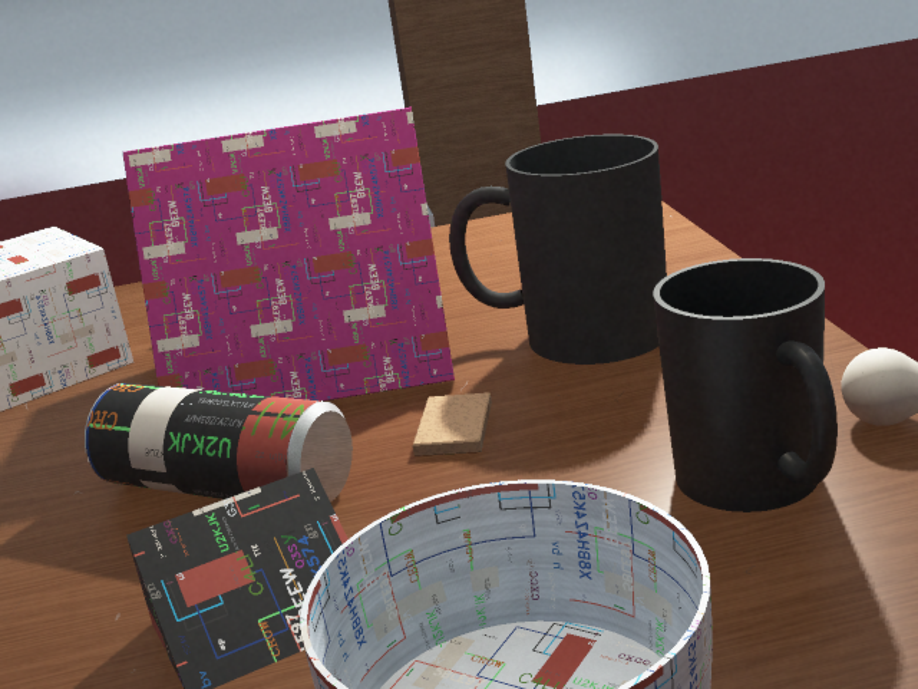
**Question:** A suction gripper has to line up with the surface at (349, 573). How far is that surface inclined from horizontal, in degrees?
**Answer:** 89°

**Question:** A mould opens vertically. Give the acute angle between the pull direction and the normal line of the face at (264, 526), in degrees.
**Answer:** 37°

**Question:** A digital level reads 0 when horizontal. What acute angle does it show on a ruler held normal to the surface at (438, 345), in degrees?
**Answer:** 24°

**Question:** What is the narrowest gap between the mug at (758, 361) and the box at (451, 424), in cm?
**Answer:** 10.1cm

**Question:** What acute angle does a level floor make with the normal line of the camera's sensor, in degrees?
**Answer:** 23°

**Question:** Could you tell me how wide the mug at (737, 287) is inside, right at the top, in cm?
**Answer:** 6.7cm

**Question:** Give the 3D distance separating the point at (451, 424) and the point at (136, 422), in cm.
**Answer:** 16.0cm

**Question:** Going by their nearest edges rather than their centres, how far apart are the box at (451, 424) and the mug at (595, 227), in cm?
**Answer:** 6.1cm

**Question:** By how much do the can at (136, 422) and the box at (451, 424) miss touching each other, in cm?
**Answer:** 3.5cm

